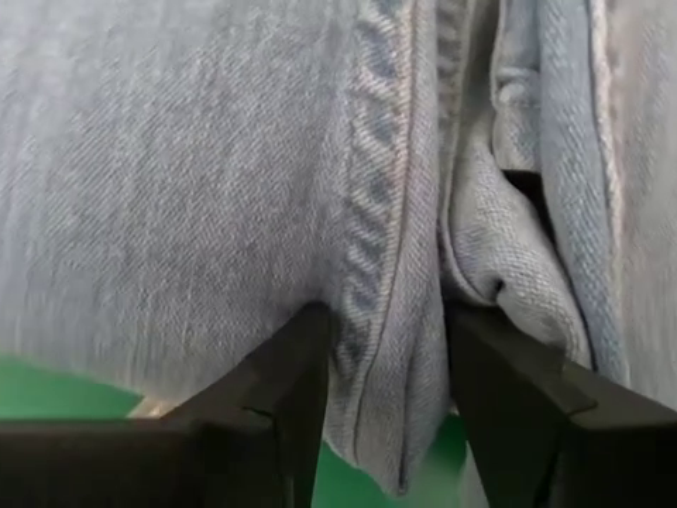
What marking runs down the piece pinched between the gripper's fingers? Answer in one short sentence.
A stitched seam with faded, uneven light and dark patches runs down it.
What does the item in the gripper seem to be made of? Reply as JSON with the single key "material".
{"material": "denim"}
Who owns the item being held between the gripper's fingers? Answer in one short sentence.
The photo doesn't show who owns it, so I can't tell.
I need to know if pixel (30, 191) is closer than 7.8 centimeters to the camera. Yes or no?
no
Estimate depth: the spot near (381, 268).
Along the camera's viewing axis, the spot near (381, 268) is 9.4 centimeters out.
